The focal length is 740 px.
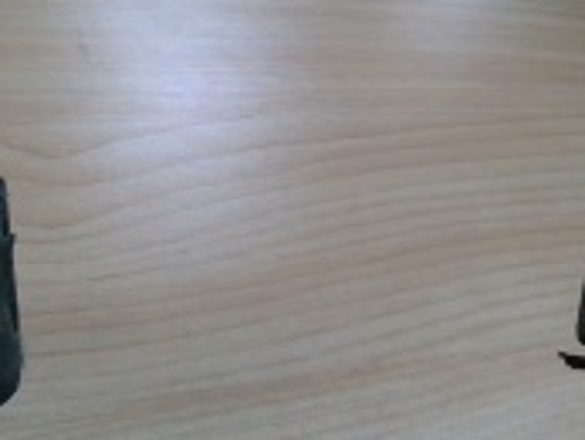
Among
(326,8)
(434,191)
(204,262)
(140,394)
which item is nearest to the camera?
(140,394)

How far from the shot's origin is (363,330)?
6.60 inches

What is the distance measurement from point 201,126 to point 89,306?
0.236ft

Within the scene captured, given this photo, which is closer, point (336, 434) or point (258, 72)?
point (336, 434)

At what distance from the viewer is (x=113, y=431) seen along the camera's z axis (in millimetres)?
135

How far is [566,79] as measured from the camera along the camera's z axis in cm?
27.9

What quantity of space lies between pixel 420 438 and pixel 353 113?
0.110m

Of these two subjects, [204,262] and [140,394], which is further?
[204,262]

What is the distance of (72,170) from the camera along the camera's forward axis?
0.597 feet

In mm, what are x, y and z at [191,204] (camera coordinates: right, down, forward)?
(-26, -4, 184)

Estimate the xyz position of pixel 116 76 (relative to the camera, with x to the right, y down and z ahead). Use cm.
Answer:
(-5.3, -4.3, 21.6)

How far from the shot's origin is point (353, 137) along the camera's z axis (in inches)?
8.69

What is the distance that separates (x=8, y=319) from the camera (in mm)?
91

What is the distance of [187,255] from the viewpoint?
0.560 ft

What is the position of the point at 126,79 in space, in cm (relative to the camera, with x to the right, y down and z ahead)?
(-5.0, -4.2, 21.5)

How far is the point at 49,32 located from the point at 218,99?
0.059 m

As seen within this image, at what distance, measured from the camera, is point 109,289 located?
15.8 centimetres

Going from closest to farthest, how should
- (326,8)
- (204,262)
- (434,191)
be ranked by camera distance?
1. (204,262)
2. (434,191)
3. (326,8)

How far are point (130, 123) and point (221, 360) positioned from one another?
0.080 meters

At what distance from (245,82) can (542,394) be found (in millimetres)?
123

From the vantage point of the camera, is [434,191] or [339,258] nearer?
[339,258]

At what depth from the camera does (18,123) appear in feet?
0.622
